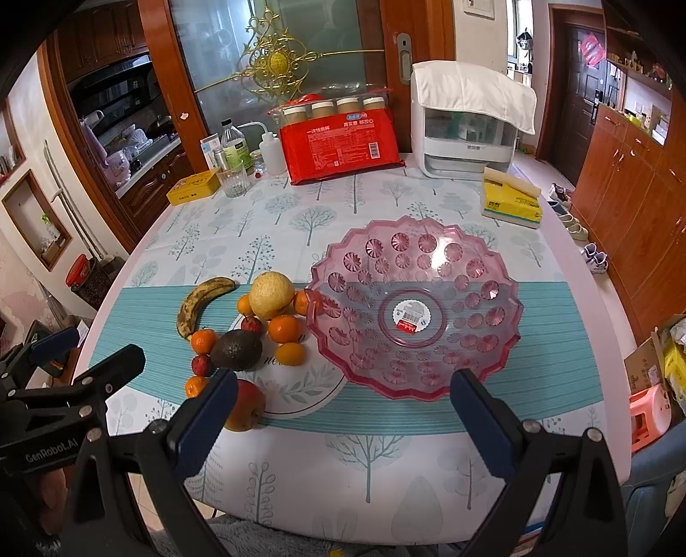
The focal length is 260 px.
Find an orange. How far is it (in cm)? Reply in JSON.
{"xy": [284, 327], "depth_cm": 34.0}
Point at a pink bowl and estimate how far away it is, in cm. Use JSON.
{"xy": [415, 302], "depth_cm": 37.7}
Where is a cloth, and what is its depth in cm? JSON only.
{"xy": [446, 85], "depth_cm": 38.4}
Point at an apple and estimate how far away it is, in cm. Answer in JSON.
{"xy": [251, 401], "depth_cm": 27.1}
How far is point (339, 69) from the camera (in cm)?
54.4
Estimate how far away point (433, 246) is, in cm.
39.1
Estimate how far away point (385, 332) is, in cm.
35.7
